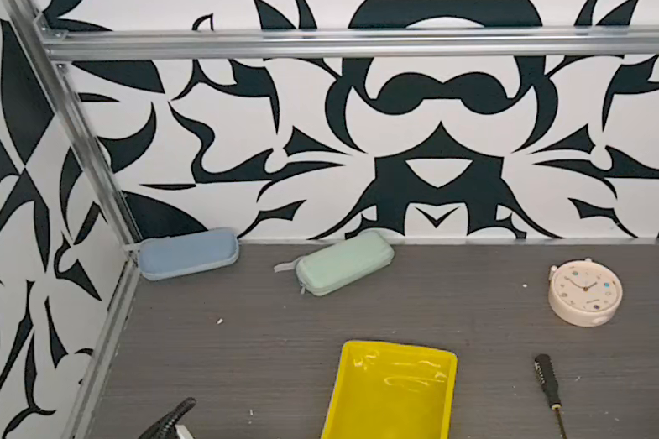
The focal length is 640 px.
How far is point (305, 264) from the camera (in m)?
1.152
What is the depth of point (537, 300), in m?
1.147
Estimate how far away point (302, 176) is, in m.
1.174
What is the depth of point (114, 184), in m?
1.159
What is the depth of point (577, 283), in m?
1.140
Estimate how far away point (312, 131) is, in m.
1.100
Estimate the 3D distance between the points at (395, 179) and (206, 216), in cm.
37.9
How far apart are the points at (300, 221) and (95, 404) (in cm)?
48.7
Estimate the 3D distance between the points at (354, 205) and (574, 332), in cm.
47.3
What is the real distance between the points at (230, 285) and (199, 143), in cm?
26.0
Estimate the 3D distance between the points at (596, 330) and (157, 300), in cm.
80.7
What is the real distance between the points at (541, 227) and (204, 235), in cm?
65.8
